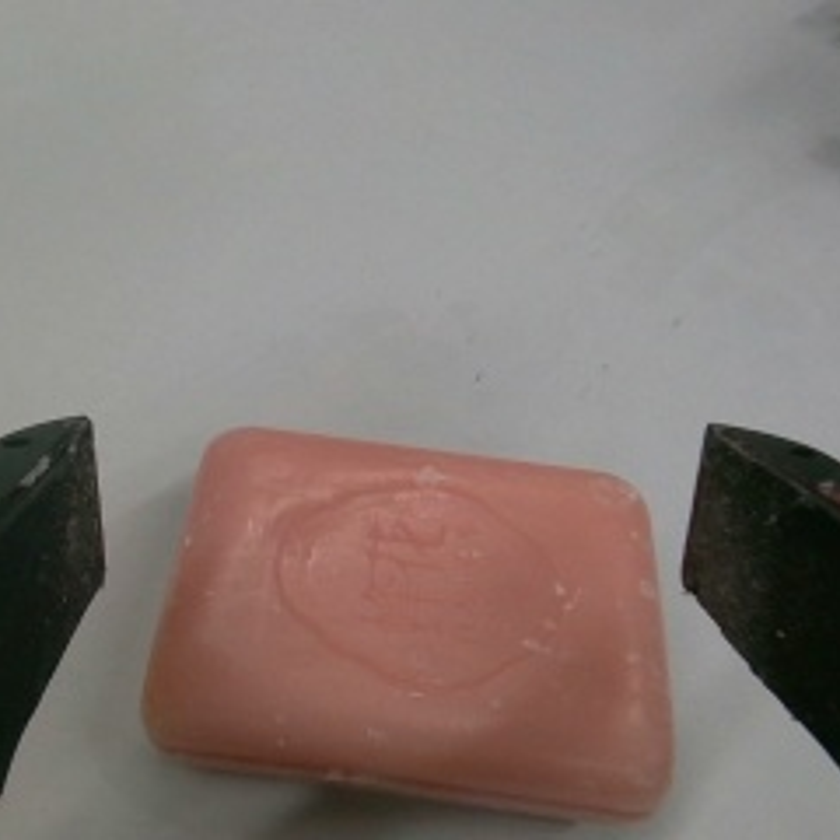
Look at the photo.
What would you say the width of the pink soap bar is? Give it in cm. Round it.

5 centimetres

